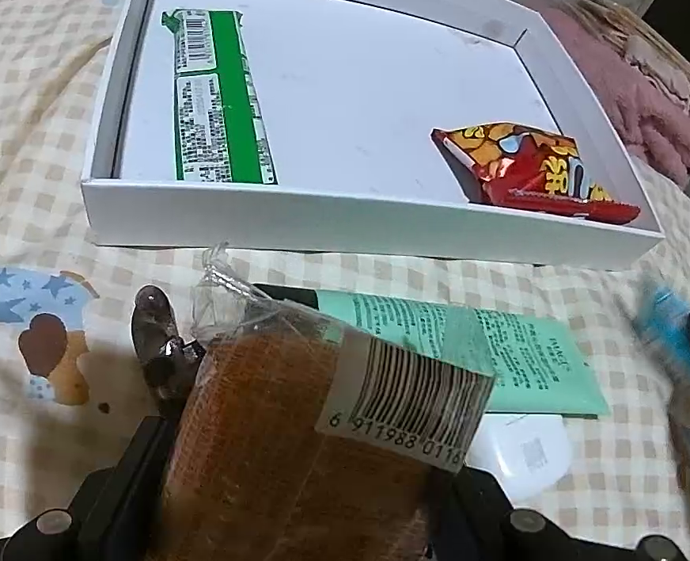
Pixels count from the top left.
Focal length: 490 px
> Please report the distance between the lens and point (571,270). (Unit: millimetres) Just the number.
220
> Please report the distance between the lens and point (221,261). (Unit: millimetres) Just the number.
166
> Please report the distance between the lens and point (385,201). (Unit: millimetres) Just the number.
158
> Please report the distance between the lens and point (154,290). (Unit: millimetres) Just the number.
147
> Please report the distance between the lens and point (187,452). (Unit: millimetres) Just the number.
83
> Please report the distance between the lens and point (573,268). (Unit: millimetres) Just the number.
220
